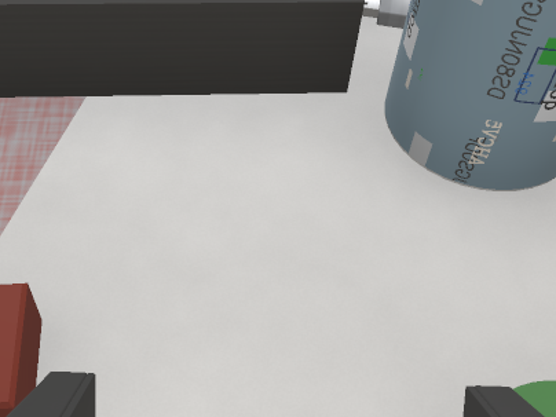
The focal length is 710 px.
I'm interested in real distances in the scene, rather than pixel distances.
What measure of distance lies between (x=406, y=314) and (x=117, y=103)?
5.45 inches

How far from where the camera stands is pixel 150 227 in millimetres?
241

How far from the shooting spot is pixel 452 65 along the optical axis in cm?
22.7

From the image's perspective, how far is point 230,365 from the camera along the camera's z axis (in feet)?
0.690

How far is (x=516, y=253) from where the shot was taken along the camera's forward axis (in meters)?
0.245

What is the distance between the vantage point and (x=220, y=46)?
0.267 metres

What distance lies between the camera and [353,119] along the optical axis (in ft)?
0.923

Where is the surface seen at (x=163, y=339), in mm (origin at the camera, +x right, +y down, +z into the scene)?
(-35, 40, 214)

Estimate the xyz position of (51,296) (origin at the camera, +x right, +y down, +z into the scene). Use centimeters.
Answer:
(-7.2, 2.8, 22.1)

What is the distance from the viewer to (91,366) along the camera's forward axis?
207 millimetres

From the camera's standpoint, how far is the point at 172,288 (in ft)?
0.741
